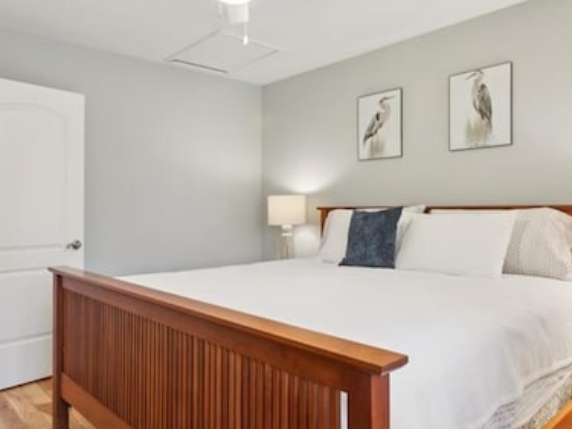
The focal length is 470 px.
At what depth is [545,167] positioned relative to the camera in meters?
2.82

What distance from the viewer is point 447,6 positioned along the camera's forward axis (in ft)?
9.52

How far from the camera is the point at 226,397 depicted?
1.39 metres

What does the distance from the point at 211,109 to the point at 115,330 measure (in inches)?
110

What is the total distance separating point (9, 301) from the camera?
10.0 ft

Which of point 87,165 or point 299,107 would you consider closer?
point 87,165

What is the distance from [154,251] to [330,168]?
1.66 meters

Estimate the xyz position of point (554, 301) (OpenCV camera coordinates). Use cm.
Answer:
(114, 37, 203)

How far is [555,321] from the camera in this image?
1.93 m

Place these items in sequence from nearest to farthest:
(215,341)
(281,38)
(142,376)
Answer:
(215,341)
(142,376)
(281,38)

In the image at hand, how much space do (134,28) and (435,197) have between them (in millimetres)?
2393

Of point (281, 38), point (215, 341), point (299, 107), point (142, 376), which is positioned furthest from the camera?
point (299, 107)

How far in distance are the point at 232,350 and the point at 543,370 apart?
1207mm

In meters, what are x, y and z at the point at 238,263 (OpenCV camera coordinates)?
(-0.46, 0.48, 4.61)

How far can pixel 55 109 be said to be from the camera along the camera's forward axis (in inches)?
127

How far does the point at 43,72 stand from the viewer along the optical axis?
3.40 metres

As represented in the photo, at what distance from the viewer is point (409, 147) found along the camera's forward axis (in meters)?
3.51

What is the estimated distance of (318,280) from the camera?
7.87 feet

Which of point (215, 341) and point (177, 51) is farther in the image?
point (177, 51)

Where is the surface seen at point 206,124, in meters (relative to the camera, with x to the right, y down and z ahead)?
(-0.73, -0.83, 4.34)

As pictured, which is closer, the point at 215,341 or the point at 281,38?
the point at 215,341

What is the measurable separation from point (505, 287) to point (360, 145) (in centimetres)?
196

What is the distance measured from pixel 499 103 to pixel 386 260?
48.9 inches
